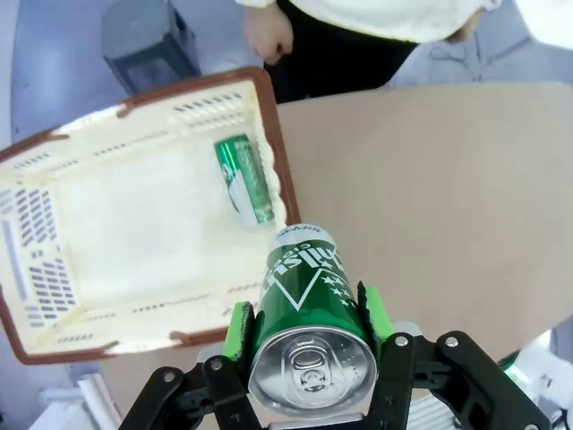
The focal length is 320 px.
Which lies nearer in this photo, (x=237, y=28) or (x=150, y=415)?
(x=150, y=415)

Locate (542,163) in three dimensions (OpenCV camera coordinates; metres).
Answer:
(0.560, -0.127, 0.551)

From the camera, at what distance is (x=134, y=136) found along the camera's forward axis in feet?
1.265

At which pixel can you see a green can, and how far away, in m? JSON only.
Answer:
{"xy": [304, 279], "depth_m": 0.143}

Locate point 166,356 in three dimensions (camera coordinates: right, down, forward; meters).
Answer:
(-0.209, 0.234, 0.502)

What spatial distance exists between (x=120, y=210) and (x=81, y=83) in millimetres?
1203

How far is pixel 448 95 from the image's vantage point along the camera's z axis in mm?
516

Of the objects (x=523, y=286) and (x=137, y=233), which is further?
(x=523, y=286)

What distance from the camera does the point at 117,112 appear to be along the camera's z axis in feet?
0.939

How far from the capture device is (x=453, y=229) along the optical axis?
53.6 centimetres

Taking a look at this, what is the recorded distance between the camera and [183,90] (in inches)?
11.31

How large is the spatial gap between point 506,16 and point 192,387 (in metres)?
2.365

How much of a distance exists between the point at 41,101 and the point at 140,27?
77.7cm

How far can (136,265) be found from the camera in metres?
0.483

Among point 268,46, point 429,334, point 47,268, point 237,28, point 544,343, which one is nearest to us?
point 47,268

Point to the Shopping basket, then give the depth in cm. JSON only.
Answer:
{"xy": [270, 134], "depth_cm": 29.6}

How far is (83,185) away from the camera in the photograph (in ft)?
1.523

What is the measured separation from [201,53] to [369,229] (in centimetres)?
121.6

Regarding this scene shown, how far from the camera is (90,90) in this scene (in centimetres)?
123.2
